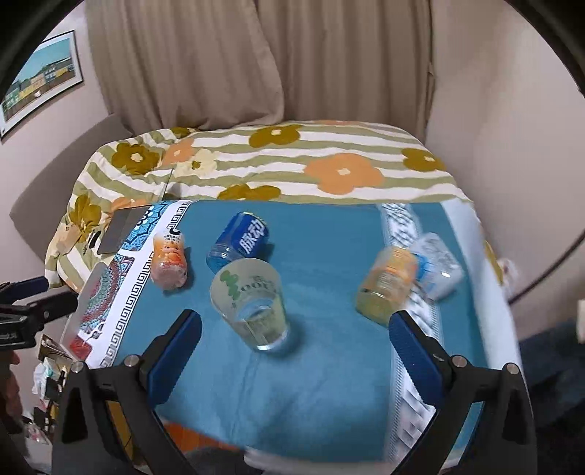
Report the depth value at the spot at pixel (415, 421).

That's 0.170 m.

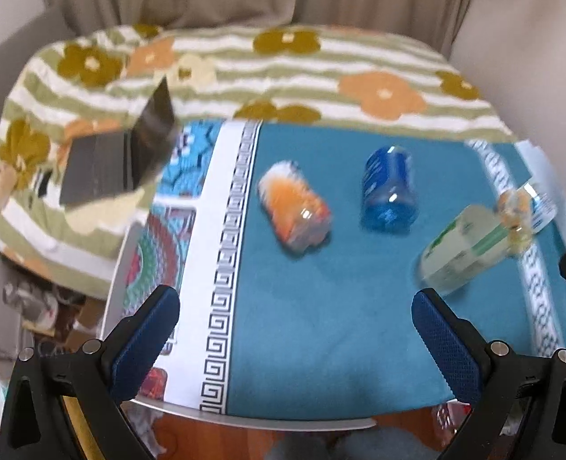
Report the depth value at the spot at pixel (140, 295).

That's 0.275 m.

